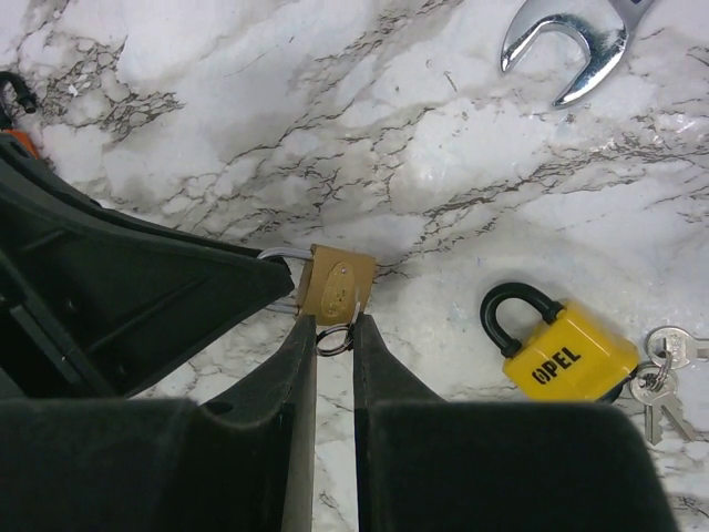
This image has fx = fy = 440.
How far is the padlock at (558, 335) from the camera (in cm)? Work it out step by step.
Physical size: about 4.6 cm
Edges: (519, 388), (581, 306)
Apparent size = sqrt((581 - 519)^2 + (388 - 306)^2) = 103 px
Distance from the camera = focal length * physical size / apparent size = 440 * 4.6 / 103 = 19.7 cm
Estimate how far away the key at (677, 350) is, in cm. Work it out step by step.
Physical size: about 1.9 cm
Edges: (677, 327), (677, 368)
Apparent size = 368 - 327 = 41 px
Distance from the camera = focal length * physical size / apparent size = 440 * 1.9 / 41 = 20.4 cm
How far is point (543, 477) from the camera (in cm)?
3.1
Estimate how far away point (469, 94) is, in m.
0.20
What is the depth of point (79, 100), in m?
0.29
